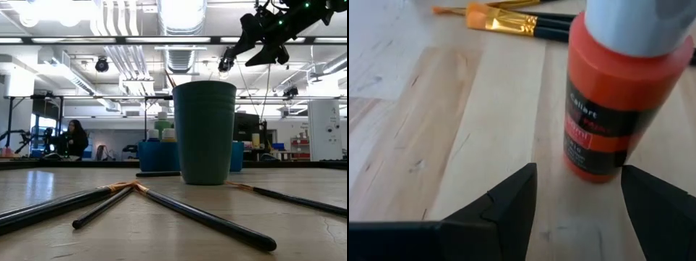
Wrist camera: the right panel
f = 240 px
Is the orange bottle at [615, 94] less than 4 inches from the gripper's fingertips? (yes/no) Yes.
